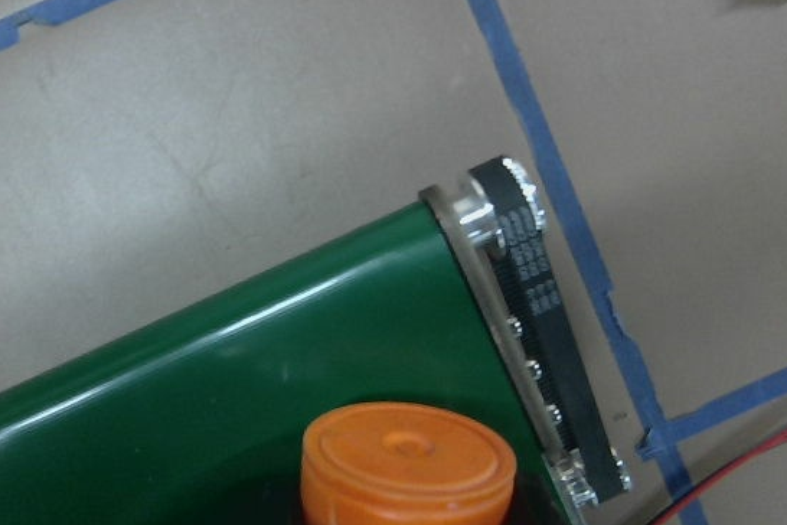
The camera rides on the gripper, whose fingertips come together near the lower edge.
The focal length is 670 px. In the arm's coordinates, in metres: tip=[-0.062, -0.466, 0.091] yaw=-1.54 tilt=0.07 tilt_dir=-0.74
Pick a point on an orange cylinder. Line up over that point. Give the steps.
Orange cylinder: pixel (405, 482)
Going straight down, the gripper lands at: (398, 515)
Gap right in the image ≈ -0.002 m
Gap up in the image ≈ 0.020 m
Image right, in the arm's axes = (cos(yaw), sin(yaw)) = (cos(-1.54), sin(-1.54)) = (0.031, -1.000)
Image up, in the arm's axes = (-sin(yaw), cos(yaw)) = (1.000, 0.031)
Move = gap right × image right + gap up × image up = -0.002 × (0.031, -1.000) + 0.020 × (1.000, 0.031) = (0.020, 0.003) m
New position = tip + move = (-0.062, -0.466) + (0.020, 0.003) = (-0.042, -0.463) m
Length of the move = √(0.020² + 0.003²) = 0.02022 m
Lined up before the move (within 0.02 m)? 0.02022 ≥ 0.02, so no
